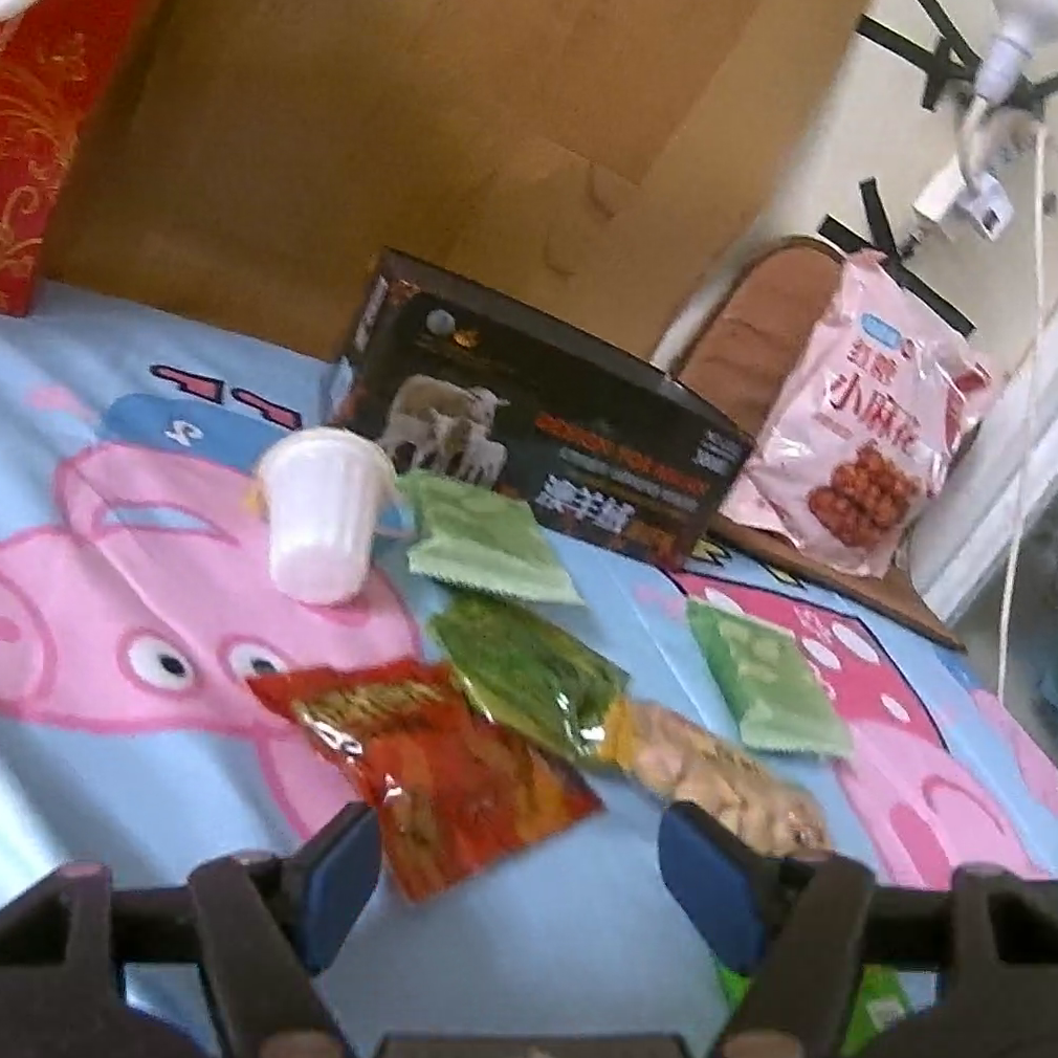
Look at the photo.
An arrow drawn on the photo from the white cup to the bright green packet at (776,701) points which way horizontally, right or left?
Right.

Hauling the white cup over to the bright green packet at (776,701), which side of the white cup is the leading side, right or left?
Right.

